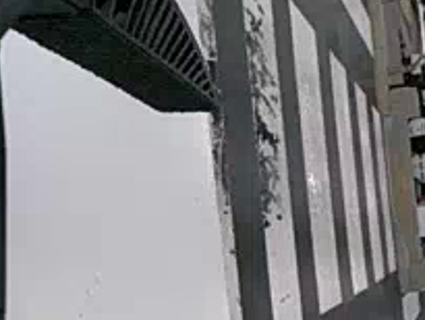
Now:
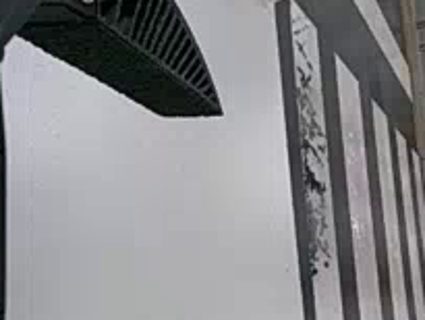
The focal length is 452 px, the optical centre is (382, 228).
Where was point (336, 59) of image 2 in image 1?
[290, 4]
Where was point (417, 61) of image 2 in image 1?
[379, 13]
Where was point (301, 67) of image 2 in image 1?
[251, 9]
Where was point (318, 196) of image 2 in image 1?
[270, 147]
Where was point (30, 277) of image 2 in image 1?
out of view
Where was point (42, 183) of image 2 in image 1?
out of view
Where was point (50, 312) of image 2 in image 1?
out of view
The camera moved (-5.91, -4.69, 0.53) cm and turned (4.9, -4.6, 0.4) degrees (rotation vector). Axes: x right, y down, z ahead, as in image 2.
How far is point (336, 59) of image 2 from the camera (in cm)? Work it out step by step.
Match in image 1: (290, 4)
Lens distortion: small
Corrected for the turn = (290, 4) rotated by (-4.9, 4.6, -0.4) degrees = (329, 53)
Disparity in x = 329 - 336 = -7 px, too small to triangulate
Estimated depth: about 334.7 cm
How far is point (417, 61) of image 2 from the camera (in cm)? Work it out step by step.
Match in image 1: (379, 13)
Lens distortion: small
Corrected for the turn = (379, 13) rotated by (-4.9, 4.6, -0.4) degrees = (414, 58)
Disparity in x = 414 - 417 = -3 px, too small to triangulate
Estimated depth: about 666.9 cm
